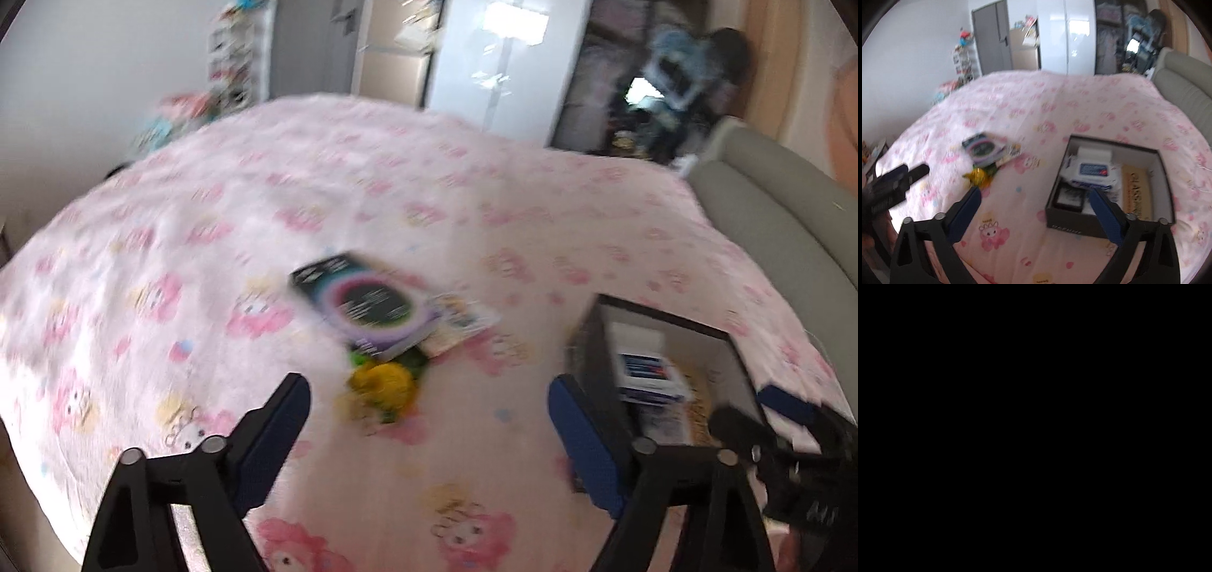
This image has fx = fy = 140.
The distance from the point at x=924, y=103 to the dark box located at x=1084, y=224 is 254.6 centimetres.
The blue-and-white wipes pack located at x=1091, y=172 sits 30.5 centimetres from the camera.
Looking at the grey door located at x=993, y=37 and the dark box located at x=1084, y=224, what sits nearer the lens is the dark box.
The point at x=1024, y=86 lies at a distance from the blue-and-white wipes pack located at x=1091, y=172 of about 79.2 centimetres.
As the crow flies, the grey door located at x=993, y=37 to the point at x=948, y=99 is 199.4 centimetres.
The depth of the point at x=1024, y=86 is 88.0 centimetres.
From the viewpoint of this photo, the point at x=1057, y=108 is 65.2 centimetres away.
Measured point to point, the point at x=1128, y=131 and the point at x=1057, y=108 are 36.3 centimetres apart.
